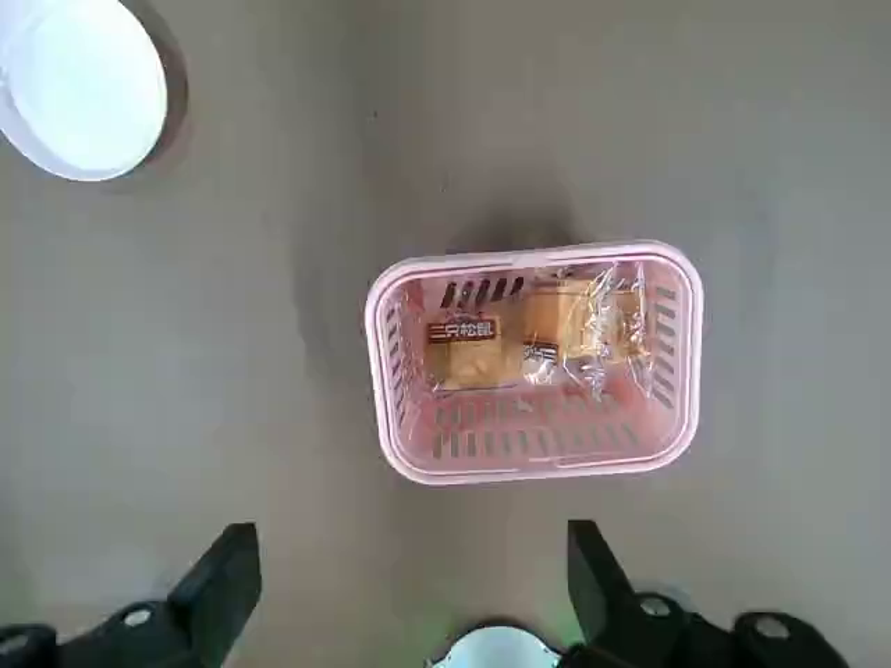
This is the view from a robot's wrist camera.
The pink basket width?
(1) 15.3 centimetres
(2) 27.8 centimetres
2
